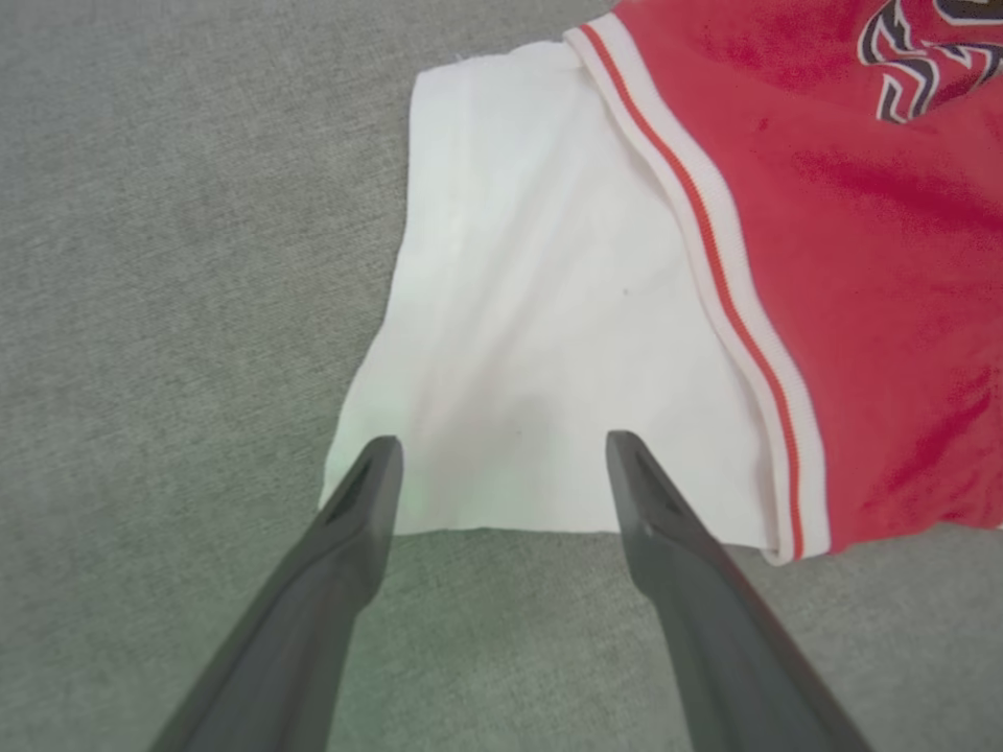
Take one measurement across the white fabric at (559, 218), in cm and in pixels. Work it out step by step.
Physical span ≈ 15.2 cm
Endpoints: (547, 530), (567, 48)
Apparent span = √((567 - 547)² + (530 - 48)²) = 482 px
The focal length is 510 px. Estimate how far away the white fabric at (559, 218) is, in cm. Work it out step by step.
Distance = focal length × physical span / apparent span = 510 × 15.2 / 482 = 16.1 cm
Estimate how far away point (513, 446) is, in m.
0.144
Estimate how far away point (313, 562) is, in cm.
7.1
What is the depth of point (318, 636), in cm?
6.5
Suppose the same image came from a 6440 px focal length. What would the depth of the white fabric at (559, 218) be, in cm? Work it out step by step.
Distance = focal length × physical span / apparent span = 6440 × 15.2 / 482 = 203.1 cm
